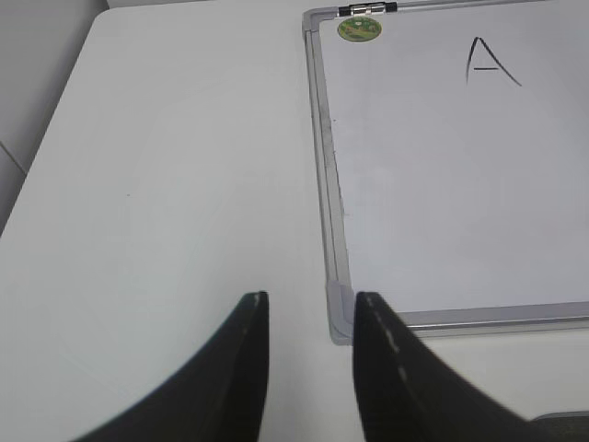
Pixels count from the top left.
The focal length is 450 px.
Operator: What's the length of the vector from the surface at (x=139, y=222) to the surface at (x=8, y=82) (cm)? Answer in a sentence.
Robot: A straight line from the surface at (x=139, y=222) to the surface at (x=8, y=82) would be 24.1 cm long.
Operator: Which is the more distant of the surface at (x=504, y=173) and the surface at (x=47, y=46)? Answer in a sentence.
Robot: In this photo, of the surface at (x=504, y=173) and the surface at (x=47, y=46), the more distant one is the surface at (x=47, y=46).
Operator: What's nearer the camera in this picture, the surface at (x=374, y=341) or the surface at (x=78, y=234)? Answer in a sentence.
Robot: Comparing how far the surface at (x=374, y=341) and the surface at (x=78, y=234) are from the camera, the nearer is the surface at (x=374, y=341).
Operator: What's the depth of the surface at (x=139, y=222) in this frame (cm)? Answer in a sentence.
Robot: The surface at (x=139, y=222) lies at roughly 42.7 cm from the camera.
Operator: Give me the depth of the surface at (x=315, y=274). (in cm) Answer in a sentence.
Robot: The z-distance from the camera to the surface at (x=315, y=274) is 38.0 cm.
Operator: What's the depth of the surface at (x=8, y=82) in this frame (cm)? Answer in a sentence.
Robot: The distance between the lens and the surface at (x=8, y=82) is 50.5 cm.
